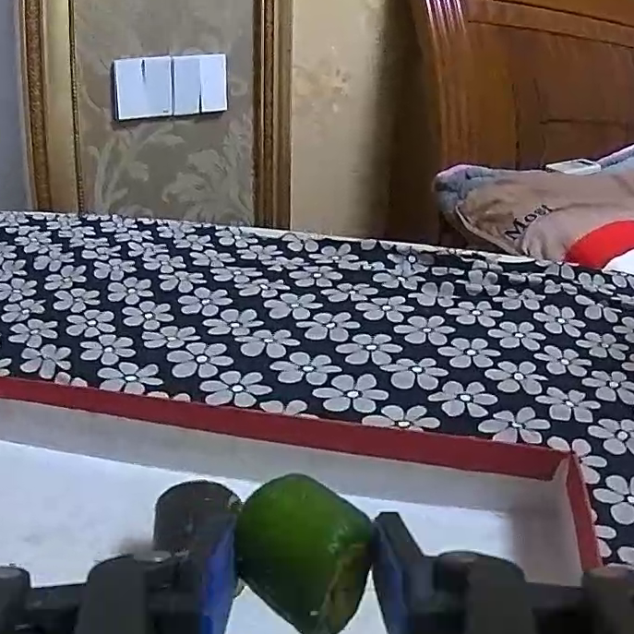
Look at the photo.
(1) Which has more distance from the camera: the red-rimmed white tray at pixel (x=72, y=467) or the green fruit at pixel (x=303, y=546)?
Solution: the red-rimmed white tray
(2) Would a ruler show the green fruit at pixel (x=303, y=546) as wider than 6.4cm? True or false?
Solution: false
